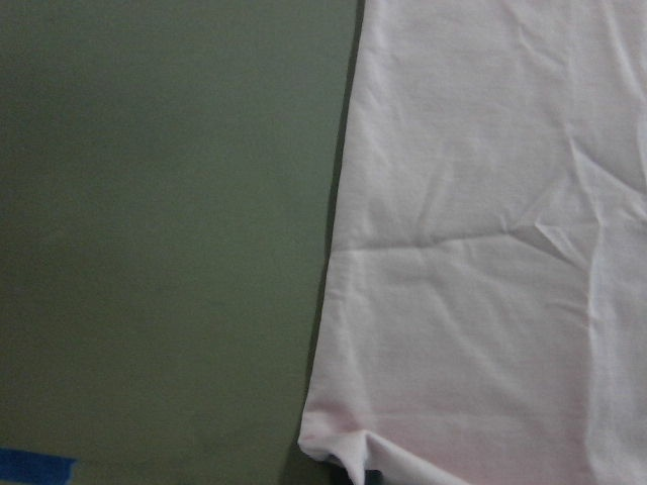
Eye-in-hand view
What's the spatial distance between point <83, 20> and point <5, 338> (cm)?
12
I want to know how far point <414, 465> is from point <410, 105>. Measure in cm.
14
how far point <442, 306> from point <366, 365>
Measure in cm.
4
Need depth of point <83, 20> from the camera. Measure in cm.
18
Please tell me the depth of point <366, 365> as seen from the camera. Measure in cm.
17
How much distance separates the camera from point <5, 338> (cm)?
16
In this picture, how far from the camera is point <414, 465> (cm)?
17
